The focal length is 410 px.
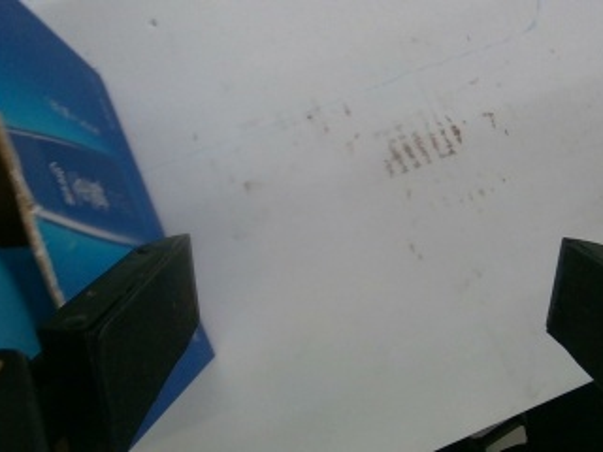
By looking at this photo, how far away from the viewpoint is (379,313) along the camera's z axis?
1.092 feet

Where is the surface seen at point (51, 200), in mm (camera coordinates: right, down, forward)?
(-111, -11, 190)

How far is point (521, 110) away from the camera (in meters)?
0.341

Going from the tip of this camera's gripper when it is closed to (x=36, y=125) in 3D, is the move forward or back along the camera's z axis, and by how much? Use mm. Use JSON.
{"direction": "forward", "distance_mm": 90}

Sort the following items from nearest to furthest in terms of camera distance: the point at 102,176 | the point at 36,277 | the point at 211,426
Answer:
the point at 36,277
the point at 102,176
the point at 211,426

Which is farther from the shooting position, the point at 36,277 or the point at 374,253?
the point at 374,253

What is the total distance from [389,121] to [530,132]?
0.125 m

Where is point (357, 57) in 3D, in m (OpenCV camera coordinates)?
(0.047, -0.142, 0.342)

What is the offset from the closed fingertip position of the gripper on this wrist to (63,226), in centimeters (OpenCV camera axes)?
(-12.4, -0.7, 7.7)

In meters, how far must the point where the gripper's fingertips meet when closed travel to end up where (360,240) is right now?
0.225

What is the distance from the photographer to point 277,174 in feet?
1.109

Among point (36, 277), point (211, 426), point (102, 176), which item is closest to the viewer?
point (36, 277)

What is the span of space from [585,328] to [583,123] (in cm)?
34.1

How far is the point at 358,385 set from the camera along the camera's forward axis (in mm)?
331

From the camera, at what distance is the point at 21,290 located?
17.7cm

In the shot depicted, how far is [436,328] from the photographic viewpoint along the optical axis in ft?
1.091

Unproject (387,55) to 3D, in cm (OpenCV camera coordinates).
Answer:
(7.3, -14.5, 34.2)

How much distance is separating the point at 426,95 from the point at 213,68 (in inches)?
7.06

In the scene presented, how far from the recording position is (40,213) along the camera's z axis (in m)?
0.177

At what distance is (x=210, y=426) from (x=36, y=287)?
0.654 feet

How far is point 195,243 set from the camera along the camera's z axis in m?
0.336

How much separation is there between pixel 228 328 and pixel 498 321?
22.4cm

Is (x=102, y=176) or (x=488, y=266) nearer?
(x=102, y=176)

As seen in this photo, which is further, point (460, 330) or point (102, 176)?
point (460, 330)

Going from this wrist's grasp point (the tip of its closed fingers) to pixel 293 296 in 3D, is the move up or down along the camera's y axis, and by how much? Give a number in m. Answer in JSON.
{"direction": "down", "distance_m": 0.050}

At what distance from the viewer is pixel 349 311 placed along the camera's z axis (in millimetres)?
333

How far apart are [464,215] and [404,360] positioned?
0.430 feet
